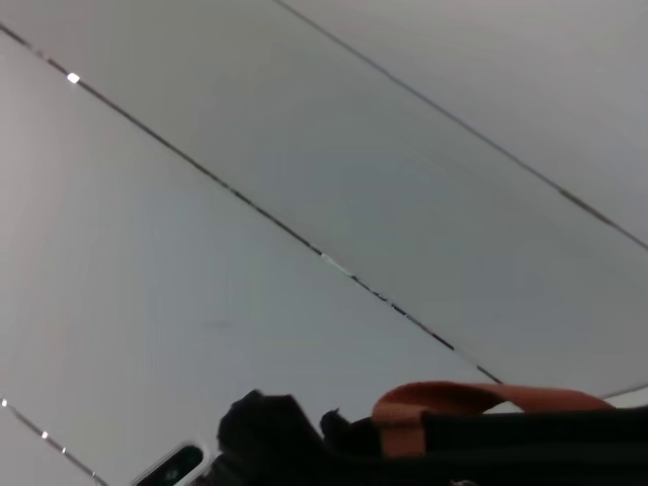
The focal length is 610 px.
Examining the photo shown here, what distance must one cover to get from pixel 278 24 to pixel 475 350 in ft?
1.61

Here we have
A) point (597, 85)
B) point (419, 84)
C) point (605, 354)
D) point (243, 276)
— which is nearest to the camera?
point (597, 85)

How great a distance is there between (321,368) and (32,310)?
36.6 centimetres

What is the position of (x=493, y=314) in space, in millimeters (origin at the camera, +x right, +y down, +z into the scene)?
(199, 86, 753)

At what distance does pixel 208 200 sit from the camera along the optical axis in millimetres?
837

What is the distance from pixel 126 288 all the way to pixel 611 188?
1.886 ft

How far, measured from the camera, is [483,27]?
0.44 meters

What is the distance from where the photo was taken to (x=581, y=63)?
0.42m

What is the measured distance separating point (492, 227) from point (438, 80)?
19.1 cm

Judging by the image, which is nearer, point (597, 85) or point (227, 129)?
point (597, 85)

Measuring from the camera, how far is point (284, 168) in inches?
29.40

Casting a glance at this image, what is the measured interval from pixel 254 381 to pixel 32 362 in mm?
266

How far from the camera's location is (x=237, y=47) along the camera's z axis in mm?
602

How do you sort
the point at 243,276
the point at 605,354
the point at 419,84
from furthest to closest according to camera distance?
1. the point at 243,276
2. the point at 605,354
3. the point at 419,84

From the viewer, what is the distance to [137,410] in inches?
29.52

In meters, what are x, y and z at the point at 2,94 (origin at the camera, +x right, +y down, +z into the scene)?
(-0.446, -0.203, 0.840)

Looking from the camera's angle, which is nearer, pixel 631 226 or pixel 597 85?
pixel 597 85

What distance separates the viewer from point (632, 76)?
41.4 cm

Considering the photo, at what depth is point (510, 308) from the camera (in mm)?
727

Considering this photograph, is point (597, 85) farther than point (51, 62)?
No

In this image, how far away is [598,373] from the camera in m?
0.72

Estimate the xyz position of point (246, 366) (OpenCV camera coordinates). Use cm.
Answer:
(-10.8, 15.6, 78.5)

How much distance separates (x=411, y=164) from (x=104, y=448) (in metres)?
0.49
